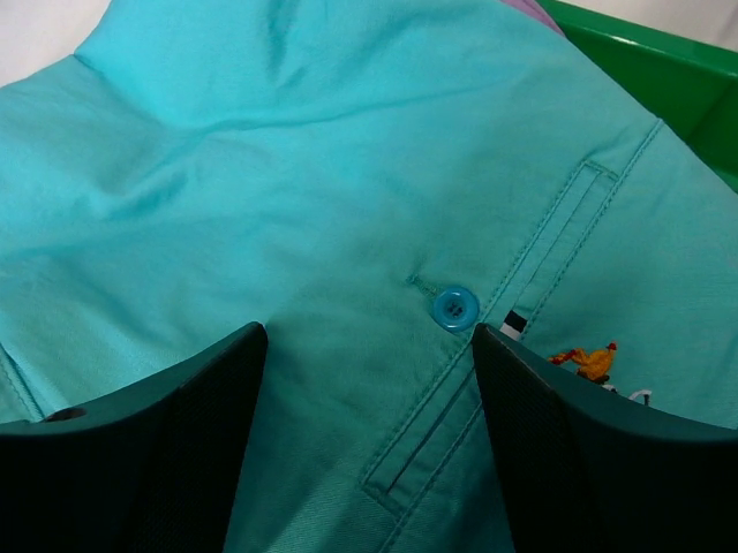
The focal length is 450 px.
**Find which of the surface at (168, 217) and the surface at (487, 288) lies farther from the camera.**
The surface at (168, 217).

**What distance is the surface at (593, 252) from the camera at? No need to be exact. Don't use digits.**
Six inches.

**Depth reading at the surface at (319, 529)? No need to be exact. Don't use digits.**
Five inches.

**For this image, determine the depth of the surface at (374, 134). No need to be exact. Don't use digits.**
Seven inches.

